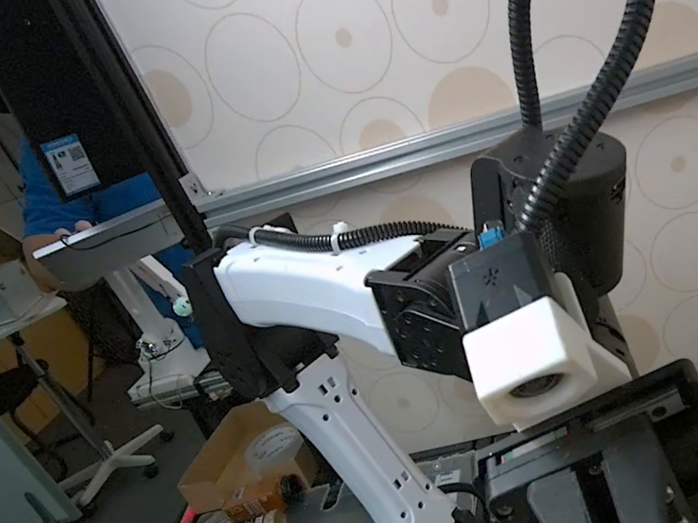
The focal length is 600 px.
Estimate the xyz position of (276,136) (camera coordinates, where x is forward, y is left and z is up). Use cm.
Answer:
(78.9, 7.2, 13.2)

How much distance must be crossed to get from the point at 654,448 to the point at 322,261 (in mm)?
270

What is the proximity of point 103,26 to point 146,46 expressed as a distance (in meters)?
0.041

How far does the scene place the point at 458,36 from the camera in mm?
687

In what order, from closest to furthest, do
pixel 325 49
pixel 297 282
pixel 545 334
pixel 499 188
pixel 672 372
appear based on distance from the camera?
pixel 545 334
pixel 672 372
pixel 499 188
pixel 297 282
pixel 325 49

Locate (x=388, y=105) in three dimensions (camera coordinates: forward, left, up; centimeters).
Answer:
(73.7, -5.3, 16.6)

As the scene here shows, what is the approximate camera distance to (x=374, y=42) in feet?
2.349

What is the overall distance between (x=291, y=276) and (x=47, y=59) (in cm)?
61.9

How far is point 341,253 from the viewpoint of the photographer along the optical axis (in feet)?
1.381

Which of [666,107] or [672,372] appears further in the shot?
[666,107]

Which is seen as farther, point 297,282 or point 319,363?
point 319,363

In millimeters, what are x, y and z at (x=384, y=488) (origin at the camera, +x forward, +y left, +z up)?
(530, -31, -190)

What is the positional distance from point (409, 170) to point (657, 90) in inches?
11.65

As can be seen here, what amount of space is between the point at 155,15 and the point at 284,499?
1.975 feet

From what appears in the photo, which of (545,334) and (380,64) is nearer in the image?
(545,334)

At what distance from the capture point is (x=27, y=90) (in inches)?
36.47

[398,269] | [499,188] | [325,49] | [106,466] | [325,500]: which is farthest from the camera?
[106,466]

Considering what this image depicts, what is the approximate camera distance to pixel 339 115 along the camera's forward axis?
2.486ft

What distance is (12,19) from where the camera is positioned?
897mm

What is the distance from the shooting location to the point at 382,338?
14.55 inches

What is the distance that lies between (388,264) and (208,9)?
476 millimetres

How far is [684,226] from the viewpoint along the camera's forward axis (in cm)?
67.9

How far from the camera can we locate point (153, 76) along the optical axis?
80.2cm
